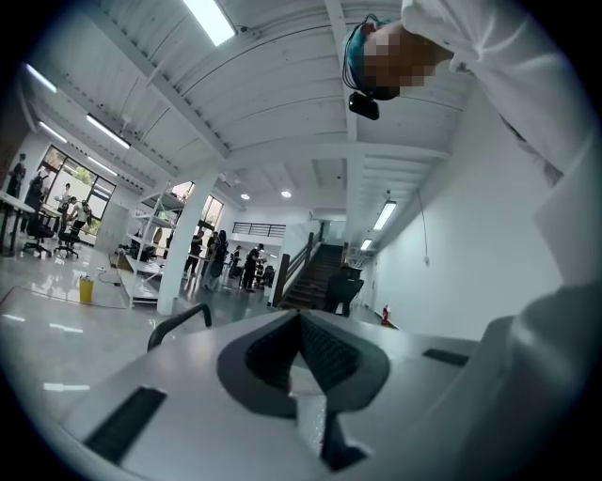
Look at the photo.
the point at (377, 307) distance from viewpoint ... 3.8 metres.
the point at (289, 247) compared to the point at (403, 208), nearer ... The point at (403, 208).
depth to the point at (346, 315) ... 1.8 metres.
